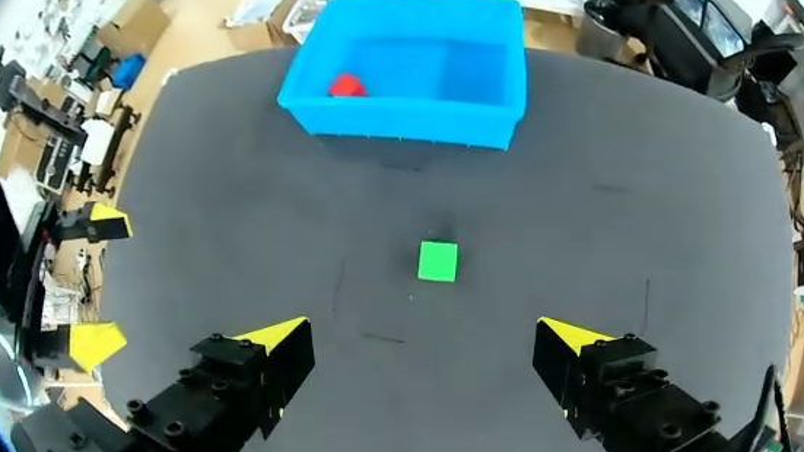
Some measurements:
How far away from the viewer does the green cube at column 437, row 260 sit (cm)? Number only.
24.0

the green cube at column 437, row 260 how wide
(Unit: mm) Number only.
32

